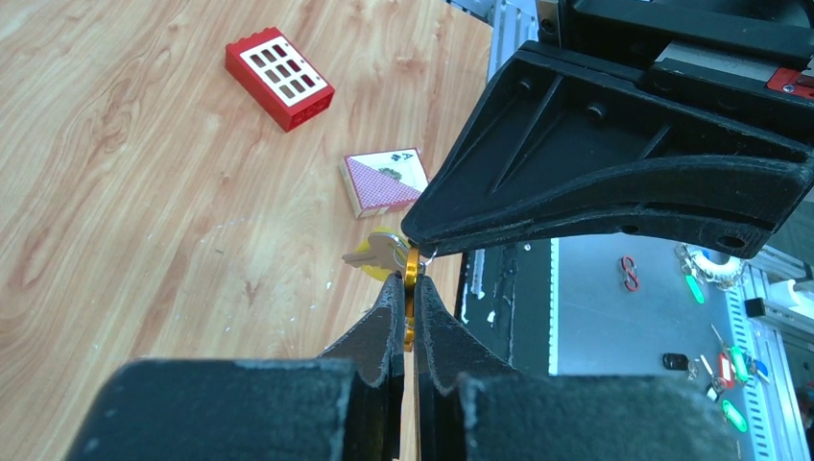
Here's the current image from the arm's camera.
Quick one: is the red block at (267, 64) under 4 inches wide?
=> yes
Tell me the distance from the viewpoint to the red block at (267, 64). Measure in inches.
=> 16.7
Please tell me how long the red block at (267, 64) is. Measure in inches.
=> 4.0
